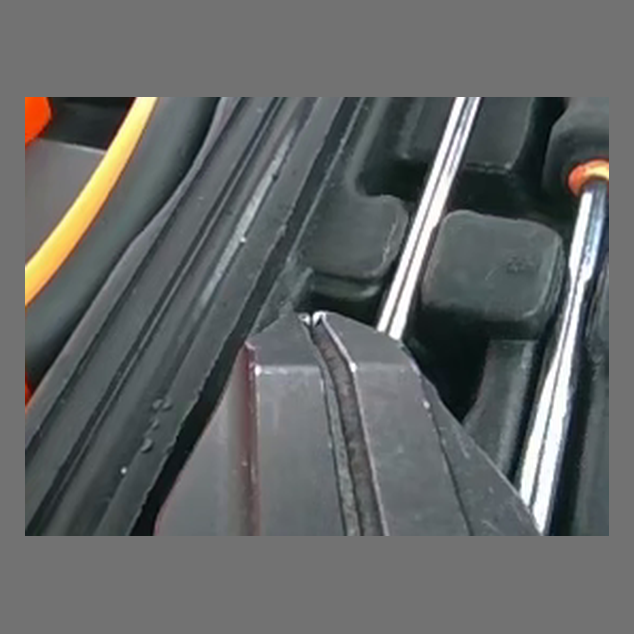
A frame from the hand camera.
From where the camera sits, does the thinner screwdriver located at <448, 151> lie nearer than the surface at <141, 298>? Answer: no
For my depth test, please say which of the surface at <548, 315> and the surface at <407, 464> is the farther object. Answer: the surface at <548, 315>
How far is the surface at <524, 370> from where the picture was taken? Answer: 4.6 inches
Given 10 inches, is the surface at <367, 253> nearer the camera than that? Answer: yes
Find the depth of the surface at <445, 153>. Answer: 5.7 inches
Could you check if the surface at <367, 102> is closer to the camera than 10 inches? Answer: yes
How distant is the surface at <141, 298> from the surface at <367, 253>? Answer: 1.4 inches
